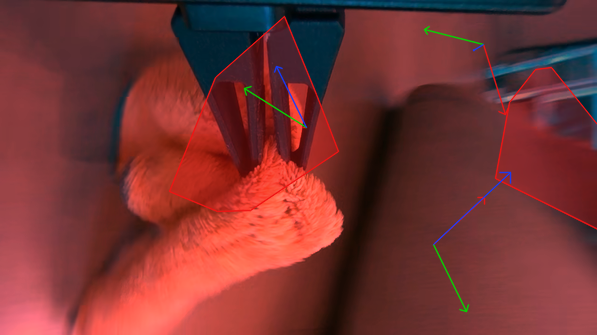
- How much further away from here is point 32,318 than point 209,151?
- 21 millimeters
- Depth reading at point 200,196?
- 134 millimeters
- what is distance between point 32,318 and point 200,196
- 126 millimeters
